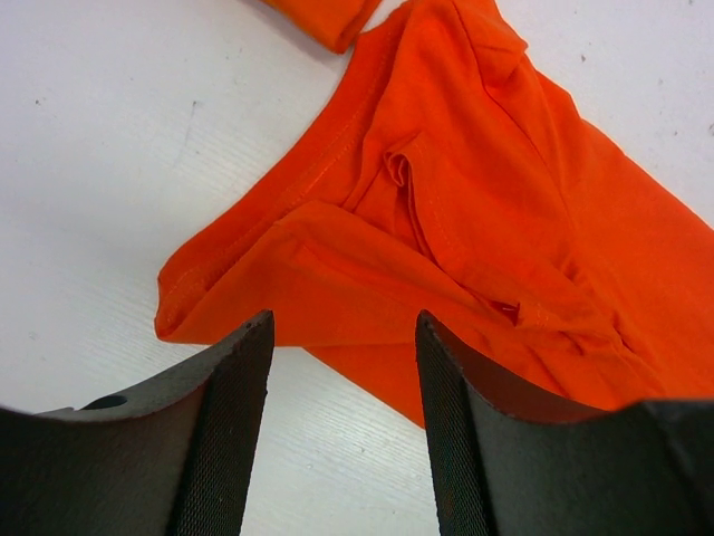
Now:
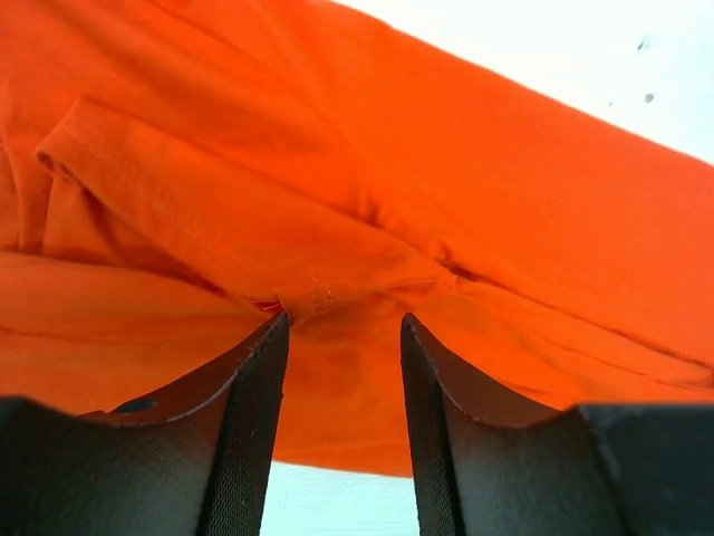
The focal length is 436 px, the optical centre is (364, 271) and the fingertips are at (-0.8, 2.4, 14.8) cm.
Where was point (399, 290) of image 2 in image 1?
[582, 337]
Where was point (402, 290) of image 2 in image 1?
[583, 337]
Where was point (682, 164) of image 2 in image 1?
out of view
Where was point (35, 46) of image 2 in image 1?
[414, 94]
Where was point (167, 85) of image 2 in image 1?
[475, 140]
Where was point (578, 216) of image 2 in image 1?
out of view
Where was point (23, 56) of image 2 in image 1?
[404, 95]
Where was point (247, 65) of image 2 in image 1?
[527, 145]
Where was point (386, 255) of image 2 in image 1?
[579, 307]
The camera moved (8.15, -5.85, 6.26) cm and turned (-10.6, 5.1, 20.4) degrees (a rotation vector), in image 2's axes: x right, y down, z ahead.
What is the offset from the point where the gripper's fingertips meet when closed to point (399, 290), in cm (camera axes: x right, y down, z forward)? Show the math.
In image 1: (582, 337)
Lens distortion: small
Without the rotation = (582, 337) rotated by (10.6, -5.1, -20.4) degrees = (532, 186)
Disparity in x = 532 − 399 = 133 px
Pixels from centre = 532 − 364 = 168 px
Depth = (focal length × move right − pixels from centre × move ahead) / disparity = (436 × 8.15 − 168 × 6.26) / 133 = (3553.4 − 1051.68) / 133 = 2501.72 / 133 = 18.8 cm
Right of the camera = (x − centre x) × depth / focal length = (399 − 364) × 18.8 / 436 = 1.5 cm
Down from the camera = (y − centre y) × depth / focal length = (290 − 271) × 18.8 / 436 = 0.8 cm
Offset = (right, down, depth) − fingertips = (1.5, 0.8, 18.8) − (-0.8, 2.4, 14.8) = (2.3, -1.6, 4.0) cm
Between the fingers? no
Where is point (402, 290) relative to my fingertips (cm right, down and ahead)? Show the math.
In image 1: (583, 337)
Lens distortion: small
Without the rotation = (583, 337) rotated by (10.6, -5.1, -20.4) degrees = (533, 186)
Disparity in x = 533 − 402 = 131 px
Pixels from centre = 533 − 364 = 169 px
Depth = (focal length × move right − pixels from centre × move ahead) / disparity = (436 × 8.15 − 169 × 6.26) / 131 = (3553.4 − 1057.94) / 131 = 2495.46 / 131 = 19.0 cm
Right of the camera = (x − centre x) × depth / focal length = (402 − 364) × 19.0 / 436 = 1.7 cm
Down from the camera = (y − centre y) × depth / focal length = (290 − 271) × 19.0 / 436 = 0.8 cm
Offset = (right, down, depth) − fingertips = (1.7, 0.8, 19.0) − (-0.8, 2.4, 14.8) = (2.5, -1.6, 4.2) cm
Between the fingers? no
